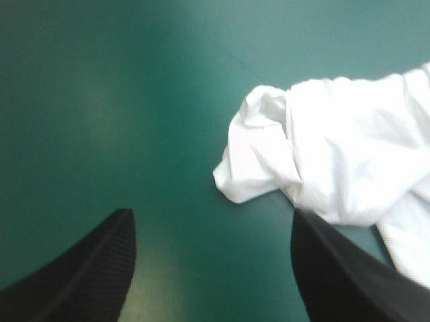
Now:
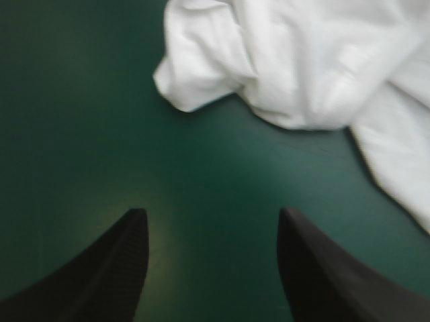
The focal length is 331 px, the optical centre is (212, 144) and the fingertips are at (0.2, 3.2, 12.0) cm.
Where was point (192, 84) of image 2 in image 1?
[245, 182]
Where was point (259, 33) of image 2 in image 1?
[304, 149]
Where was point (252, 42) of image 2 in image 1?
[298, 154]
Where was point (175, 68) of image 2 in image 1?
[232, 169]
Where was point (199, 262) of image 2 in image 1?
out of view
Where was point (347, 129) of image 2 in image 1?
[374, 227]
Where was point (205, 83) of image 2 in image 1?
[257, 182]
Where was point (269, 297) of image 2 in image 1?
out of view
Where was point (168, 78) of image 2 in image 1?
[225, 176]
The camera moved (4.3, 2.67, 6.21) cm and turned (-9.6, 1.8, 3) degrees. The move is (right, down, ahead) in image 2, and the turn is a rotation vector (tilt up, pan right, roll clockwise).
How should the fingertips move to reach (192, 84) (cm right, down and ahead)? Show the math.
Same point in image 1: (245, 182)
Lens distortion: small
Corrected for the turn = (245, 182) rotated by (9.6, -1.8, -3) degrees = (235, 125)
Parallax in x = 235 − 192 = 43 px
Pixels from centre = 235 − 212 = 23 px
Depth = (focal length × move right − pixels from centre × move ahead) / parallax = (331 × 4.3 − 23 × 6.21) / 43 = (1423.3 − 142.83) / 43 = 1280.47 / 43 = 29.8 cm
Right of the camera = (x − centre x) × depth / focal length = (192 − 212) × 29.8 / 331 = -1.8 cm
Down from the camera = (y − centre y) × depth / focal length = (84 − 144) × 29.8 / 331 = -5.4 cm
Offset = (right, down, depth) − fingertips = (-1.8, -5.4, 29.8) − (0.2, 3.2, 12.0) = (-2.0, -8.6, 17.8) cm
Would closing now pinch that exact spot? no
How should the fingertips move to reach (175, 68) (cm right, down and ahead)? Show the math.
Same point in image 1: (232, 169)
Lens distortion: small
Corrected for the turn = (232, 169) rotated by (9.6, -1.8, -3) degrees = (221, 113)
Parallax in x = 221 − 175 = 46 px
Pixels from centre = 221 − 212 = 9 px
Depth = (focal length × move right − pixels from centre × move ahead) / parallax = (331 × 4.3 − 9 × 6.21) / 46 = (1423.3 − 55.89) / 46 = 1367.41 / 46 = 29.7 cm
Right of the camera = (x − centre x) × depth / focal length = (175 − 212) × 29.7 / 331 = -3.3 cm
Down from the camera = (y − centre y) × depth / focal length = (68 − 144) × 29.7 / 331 = -6.8 cm
Offset = (right, down, depth) − fingertips = (-3.3, -6.8, 29.7) − (0.2, 3.2, 12.0) = (-3.5, -10.0, 17.7) cm
Would closing now pinch that exact spot? no
